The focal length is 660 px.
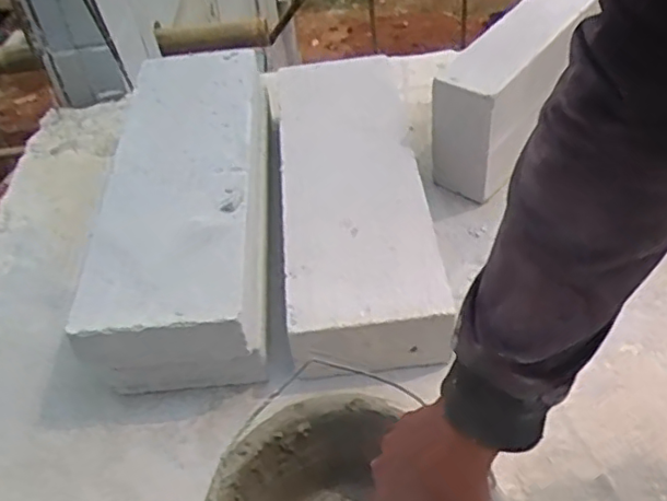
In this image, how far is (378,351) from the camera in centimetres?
79.1

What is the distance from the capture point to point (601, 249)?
33.3 centimetres

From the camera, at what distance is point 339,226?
85.8cm

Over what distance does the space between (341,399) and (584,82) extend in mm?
395

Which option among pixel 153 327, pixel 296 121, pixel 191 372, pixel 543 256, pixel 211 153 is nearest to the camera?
pixel 543 256

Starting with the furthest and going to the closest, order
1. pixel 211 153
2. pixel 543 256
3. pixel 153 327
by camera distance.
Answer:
pixel 211 153, pixel 153 327, pixel 543 256

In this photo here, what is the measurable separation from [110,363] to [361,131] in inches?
23.24

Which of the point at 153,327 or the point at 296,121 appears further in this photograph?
the point at 296,121

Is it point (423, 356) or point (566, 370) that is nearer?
point (566, 370)

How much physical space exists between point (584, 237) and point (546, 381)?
0.093 metres

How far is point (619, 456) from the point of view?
72.6 centimetres

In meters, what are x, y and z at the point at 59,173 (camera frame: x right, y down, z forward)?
(-0.484, -0.136, 1.166)

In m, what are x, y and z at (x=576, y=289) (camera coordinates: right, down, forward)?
(0.127, 0.020, 0.345)

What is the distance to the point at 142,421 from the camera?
813 millimetres

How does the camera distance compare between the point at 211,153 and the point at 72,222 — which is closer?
the point at 211,153

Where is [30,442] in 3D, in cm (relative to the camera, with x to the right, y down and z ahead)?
(-36.7, 23.2, 79.9)

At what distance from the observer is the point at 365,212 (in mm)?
881

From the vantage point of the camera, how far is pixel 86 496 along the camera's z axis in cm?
74.4

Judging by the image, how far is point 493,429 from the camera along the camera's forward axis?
1.292ft

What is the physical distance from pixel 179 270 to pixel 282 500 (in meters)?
0.289

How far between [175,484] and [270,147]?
55.3cm

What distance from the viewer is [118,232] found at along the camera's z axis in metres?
0.818

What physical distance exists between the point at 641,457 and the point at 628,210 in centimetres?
51.0
